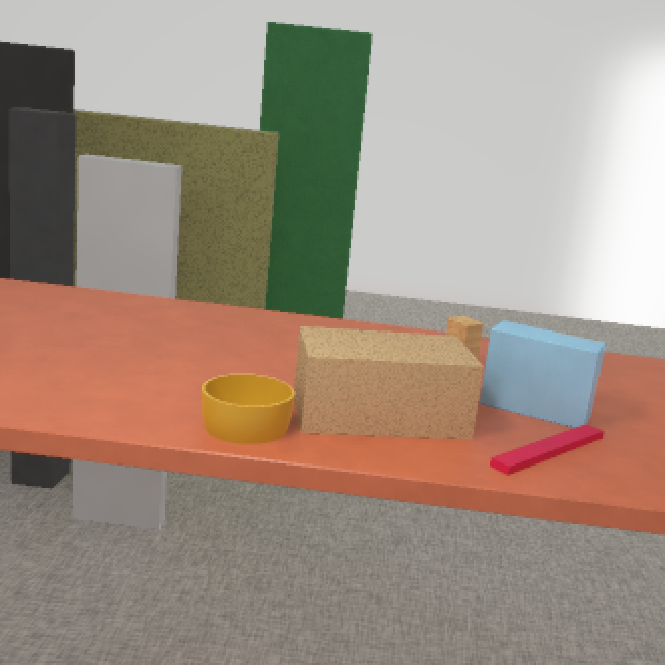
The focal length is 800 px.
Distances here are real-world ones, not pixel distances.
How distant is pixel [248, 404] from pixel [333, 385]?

12.3 cm

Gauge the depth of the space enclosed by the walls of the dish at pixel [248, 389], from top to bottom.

4.4 cm

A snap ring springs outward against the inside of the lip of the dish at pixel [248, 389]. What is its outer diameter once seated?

10.2 cm

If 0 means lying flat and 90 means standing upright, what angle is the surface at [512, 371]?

90 deg

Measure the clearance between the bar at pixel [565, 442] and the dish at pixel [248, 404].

23.6 cm

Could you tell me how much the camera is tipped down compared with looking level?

16 deg

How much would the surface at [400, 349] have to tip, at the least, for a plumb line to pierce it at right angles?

0 deg

